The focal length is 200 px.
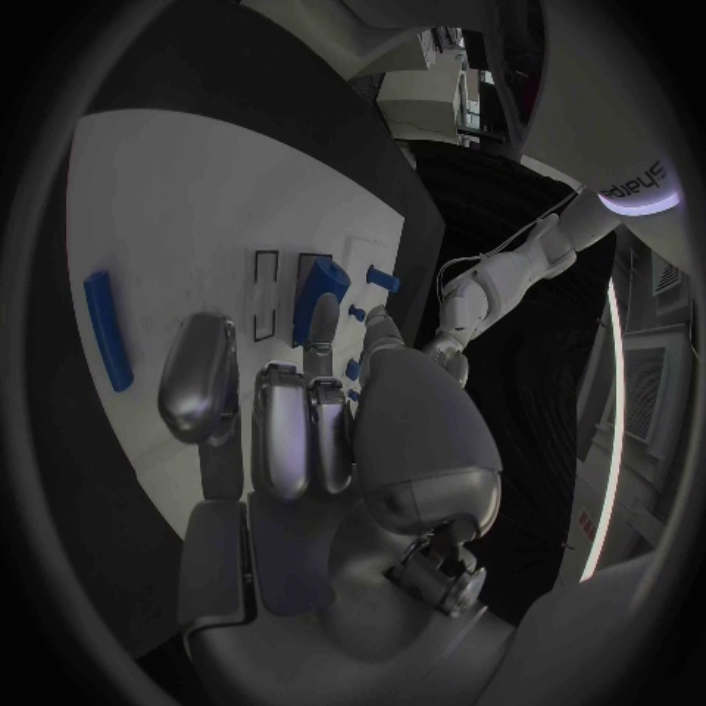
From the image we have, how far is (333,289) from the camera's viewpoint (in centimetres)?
14.7

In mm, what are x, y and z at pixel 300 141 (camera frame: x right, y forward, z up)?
(-36, 120, 132)

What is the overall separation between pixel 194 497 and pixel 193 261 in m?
0.16

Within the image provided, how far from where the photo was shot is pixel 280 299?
0.15 metres

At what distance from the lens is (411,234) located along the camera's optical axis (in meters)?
0.36

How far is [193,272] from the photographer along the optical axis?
96 mm

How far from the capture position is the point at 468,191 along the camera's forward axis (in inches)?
39.42

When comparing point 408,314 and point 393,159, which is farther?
point 408,314

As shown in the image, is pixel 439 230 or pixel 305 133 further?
pixel 439 230

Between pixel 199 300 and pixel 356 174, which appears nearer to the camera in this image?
pixel 199 300

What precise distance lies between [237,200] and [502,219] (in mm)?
1469

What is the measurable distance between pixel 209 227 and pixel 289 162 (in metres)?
0.07

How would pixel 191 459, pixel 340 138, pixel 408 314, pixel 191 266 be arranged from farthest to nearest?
1. pixel 408 314
2. pixel 340 138
3. pixel 191 459
4. pixel 191 266

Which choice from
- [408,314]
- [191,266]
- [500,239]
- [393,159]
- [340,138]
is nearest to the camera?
[191,266]

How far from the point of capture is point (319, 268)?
0.14 meters

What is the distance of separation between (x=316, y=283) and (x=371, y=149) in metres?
0.16

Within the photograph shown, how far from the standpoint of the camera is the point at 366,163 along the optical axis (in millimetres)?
190

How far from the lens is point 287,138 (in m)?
0.11

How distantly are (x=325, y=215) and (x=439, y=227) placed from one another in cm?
51.3

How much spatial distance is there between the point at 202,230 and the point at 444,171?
1.53 m

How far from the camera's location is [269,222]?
128 mm

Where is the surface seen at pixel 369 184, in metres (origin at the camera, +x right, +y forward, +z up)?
(0.028, 0.207, 0.162)

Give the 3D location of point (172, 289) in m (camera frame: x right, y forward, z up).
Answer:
(-0.103, 0.088, 0.030)
